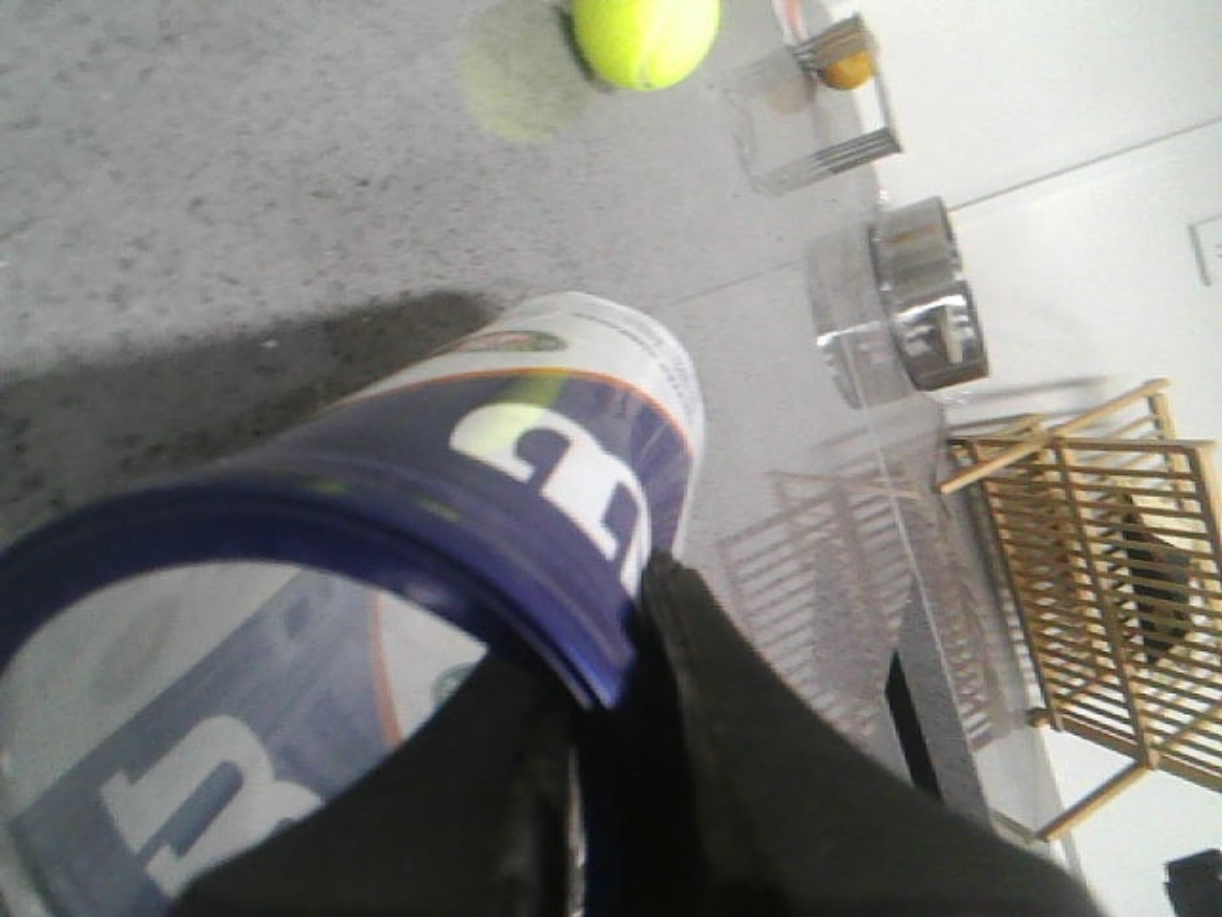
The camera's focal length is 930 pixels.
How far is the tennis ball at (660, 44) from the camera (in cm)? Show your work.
Physical size ~ 6.1 cm
Edge pixels: (577, 44), (711, 44)
Size in pixels = 711 - 577 = 134 px
Distance from the camera = focal length * physical size / size in pixels = 930 * 6.1 / 134 = 42.3 cm
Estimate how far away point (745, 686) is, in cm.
8.7
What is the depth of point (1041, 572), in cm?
120.2
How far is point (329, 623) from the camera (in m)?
0.157
